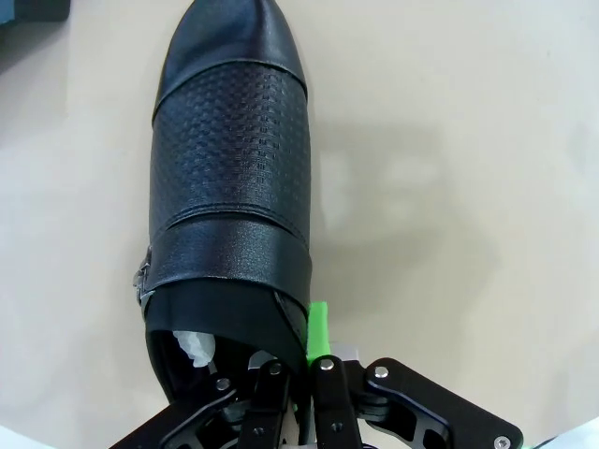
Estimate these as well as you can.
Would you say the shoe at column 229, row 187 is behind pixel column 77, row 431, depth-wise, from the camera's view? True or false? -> False
